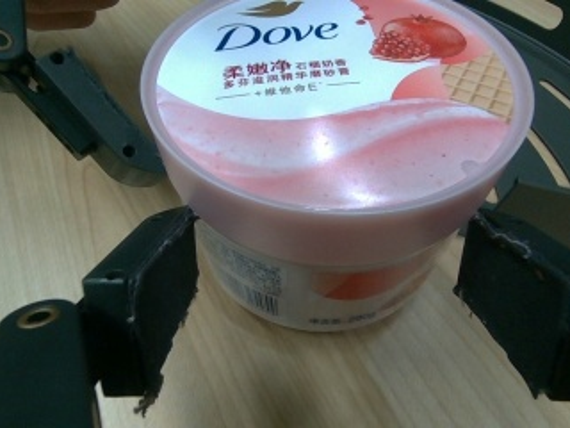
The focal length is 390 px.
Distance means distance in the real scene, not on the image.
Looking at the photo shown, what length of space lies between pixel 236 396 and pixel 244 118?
95 millimetres

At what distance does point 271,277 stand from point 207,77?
46 millimetres

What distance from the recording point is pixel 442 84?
0.267 feet

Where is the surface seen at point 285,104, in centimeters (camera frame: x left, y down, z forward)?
(0.0, -2.2, 7.9)

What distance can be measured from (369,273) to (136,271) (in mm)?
46

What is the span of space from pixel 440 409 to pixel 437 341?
2.3 centimetres

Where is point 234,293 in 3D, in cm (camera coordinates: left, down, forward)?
(1.5, 2.4, 11.7)

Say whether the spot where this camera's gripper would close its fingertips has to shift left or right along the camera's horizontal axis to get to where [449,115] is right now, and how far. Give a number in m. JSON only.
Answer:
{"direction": "right", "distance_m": 0.023}

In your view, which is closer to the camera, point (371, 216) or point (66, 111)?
point (371, 216)

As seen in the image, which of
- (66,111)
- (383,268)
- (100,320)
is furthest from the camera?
(66,111)

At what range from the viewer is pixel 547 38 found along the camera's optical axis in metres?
0.245

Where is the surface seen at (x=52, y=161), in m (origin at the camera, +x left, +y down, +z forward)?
(0.109, -0.025, 0.181)

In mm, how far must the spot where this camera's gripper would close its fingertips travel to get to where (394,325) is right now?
55

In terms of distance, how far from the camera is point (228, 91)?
8.2cm

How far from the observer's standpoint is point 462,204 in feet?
0.235

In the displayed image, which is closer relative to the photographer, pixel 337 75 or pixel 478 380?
pixel 337 75

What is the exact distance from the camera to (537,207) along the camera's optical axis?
0.468 ft

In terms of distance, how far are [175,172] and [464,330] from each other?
0.123 metres

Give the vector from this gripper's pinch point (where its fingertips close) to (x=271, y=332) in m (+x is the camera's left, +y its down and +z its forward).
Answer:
(0.015, 0.035, 0.028)

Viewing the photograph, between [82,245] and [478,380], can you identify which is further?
[82,245]

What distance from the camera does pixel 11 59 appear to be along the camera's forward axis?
0.104 m

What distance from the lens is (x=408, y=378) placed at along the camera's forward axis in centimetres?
13.3

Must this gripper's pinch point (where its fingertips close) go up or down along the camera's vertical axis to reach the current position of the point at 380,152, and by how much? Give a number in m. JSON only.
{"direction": "up", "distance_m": 0.020}

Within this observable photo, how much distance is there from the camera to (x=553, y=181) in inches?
7.28

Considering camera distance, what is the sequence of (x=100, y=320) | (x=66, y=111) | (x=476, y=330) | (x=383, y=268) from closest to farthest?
(x=100, y=320) → (x=383, y=268) → (x=66, y=111) → (x=476, y=330)

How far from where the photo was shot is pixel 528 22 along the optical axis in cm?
25.2
